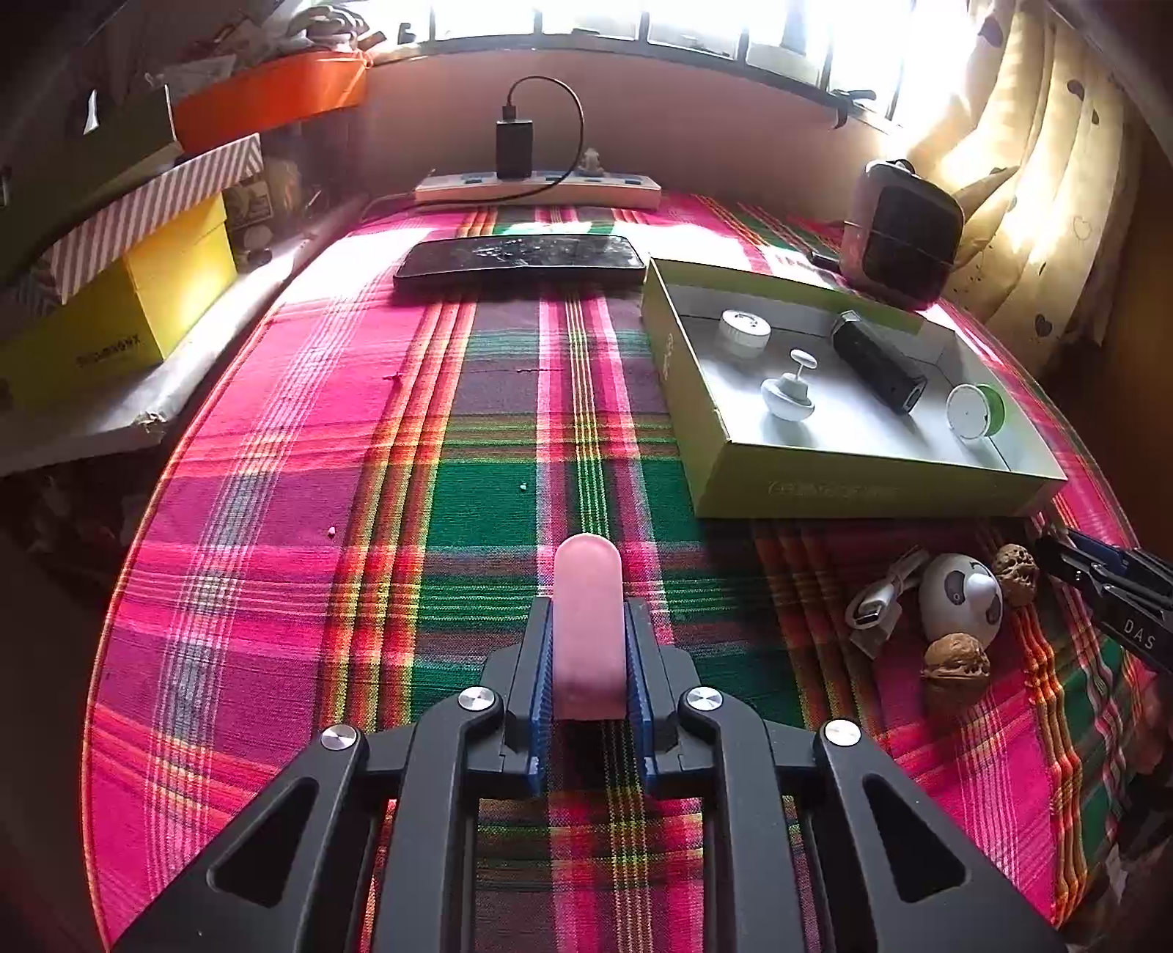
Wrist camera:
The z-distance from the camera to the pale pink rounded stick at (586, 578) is 0.11 meters.
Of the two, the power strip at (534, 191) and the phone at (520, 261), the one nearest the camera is the phone.
